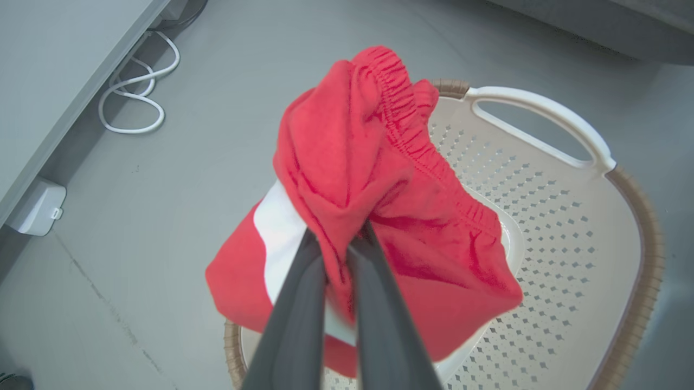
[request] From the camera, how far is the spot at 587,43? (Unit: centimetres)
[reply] 35.9 centimetres
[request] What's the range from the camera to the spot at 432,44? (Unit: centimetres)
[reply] 40.5 centimetres
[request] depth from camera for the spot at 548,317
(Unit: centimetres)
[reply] 22.1 centimetres
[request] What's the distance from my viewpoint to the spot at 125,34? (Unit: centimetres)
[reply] 41.3 centimetres
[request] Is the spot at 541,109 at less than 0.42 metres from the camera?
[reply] Yes
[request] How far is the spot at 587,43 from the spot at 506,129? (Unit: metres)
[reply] 0.299 metres
